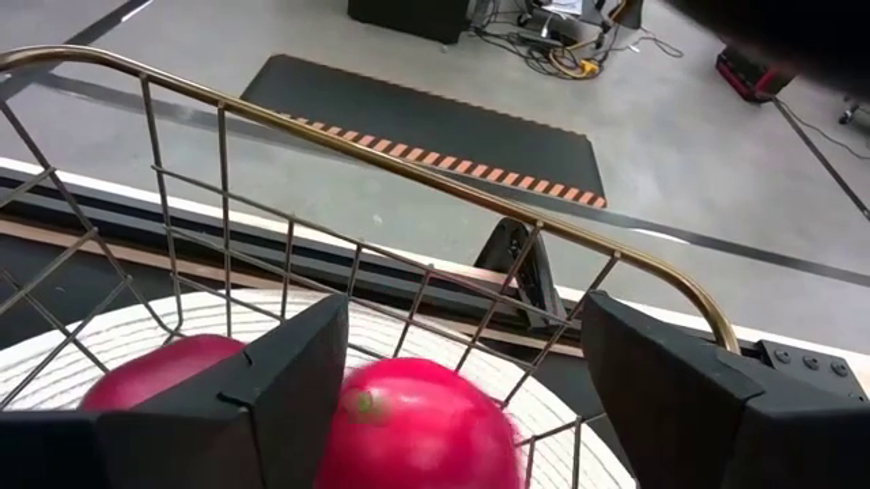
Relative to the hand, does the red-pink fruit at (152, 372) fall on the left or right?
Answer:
left
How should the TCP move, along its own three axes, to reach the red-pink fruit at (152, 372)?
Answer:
0.094 m to the left / 0.028 m down / 0.014 m forward
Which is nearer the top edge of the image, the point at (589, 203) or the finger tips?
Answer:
the point at (589, 203)
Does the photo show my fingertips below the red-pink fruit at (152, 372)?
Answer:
no
